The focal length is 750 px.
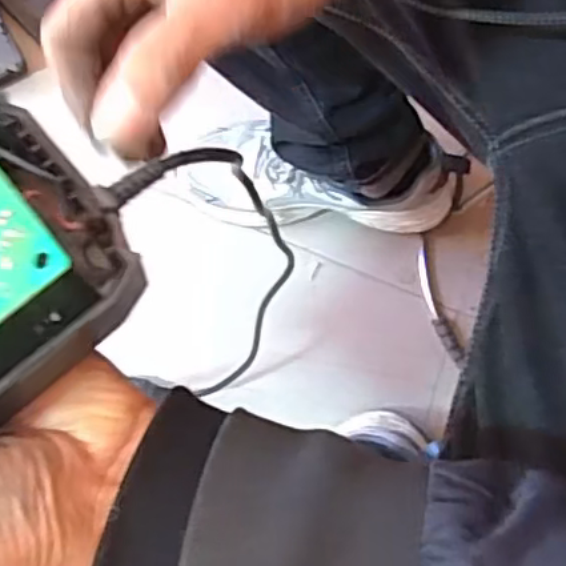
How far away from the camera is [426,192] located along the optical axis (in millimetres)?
736

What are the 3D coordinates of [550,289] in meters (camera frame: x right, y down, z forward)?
(0.117, -0.001, 0.361)

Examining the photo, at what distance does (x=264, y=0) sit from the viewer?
0.782 ft

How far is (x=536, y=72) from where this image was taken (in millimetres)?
368

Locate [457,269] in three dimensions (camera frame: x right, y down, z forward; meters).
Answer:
(0.178, -0.021, 0.833)

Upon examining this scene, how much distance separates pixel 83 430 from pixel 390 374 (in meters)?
0.575

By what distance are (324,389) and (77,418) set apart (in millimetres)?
545

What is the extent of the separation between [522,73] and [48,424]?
269 millimetres

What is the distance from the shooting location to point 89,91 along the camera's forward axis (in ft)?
0.919

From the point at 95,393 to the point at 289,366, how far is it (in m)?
0.533

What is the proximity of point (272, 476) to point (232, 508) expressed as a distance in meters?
0.016

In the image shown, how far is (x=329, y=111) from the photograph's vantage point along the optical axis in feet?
1.962

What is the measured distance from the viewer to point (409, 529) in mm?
262

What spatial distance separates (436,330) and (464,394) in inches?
18.01

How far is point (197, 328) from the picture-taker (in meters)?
0.792

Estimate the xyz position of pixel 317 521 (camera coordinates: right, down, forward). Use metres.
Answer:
(0.009, 0.072, 0.261)

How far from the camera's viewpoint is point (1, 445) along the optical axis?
0.255 metres

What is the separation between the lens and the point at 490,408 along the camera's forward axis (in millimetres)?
357
